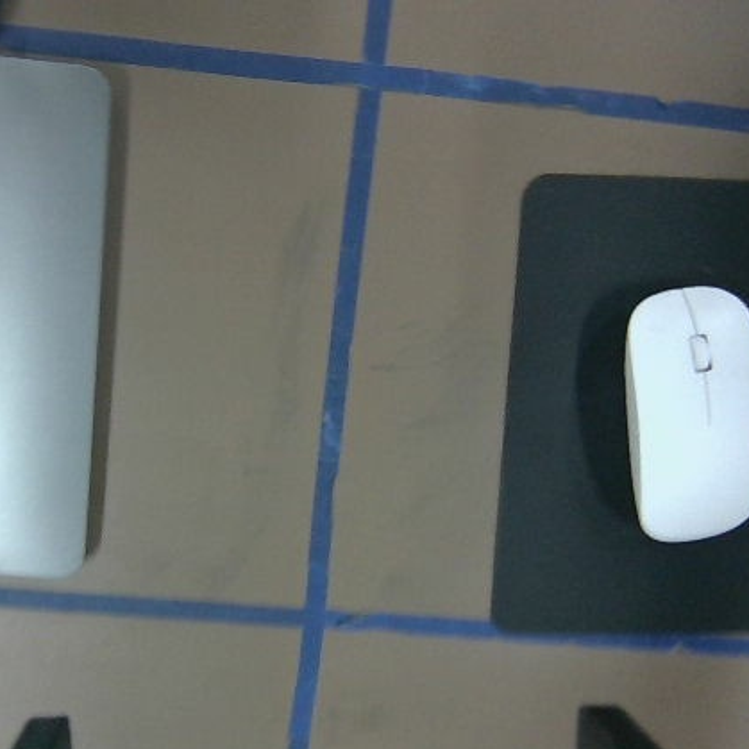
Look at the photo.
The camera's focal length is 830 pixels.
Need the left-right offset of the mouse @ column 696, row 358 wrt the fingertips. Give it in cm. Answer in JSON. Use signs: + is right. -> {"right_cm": 17.3}
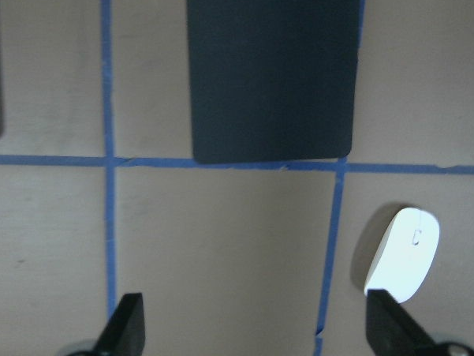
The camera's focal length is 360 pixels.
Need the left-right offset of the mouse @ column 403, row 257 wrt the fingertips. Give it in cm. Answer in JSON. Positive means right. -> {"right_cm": 16.8}
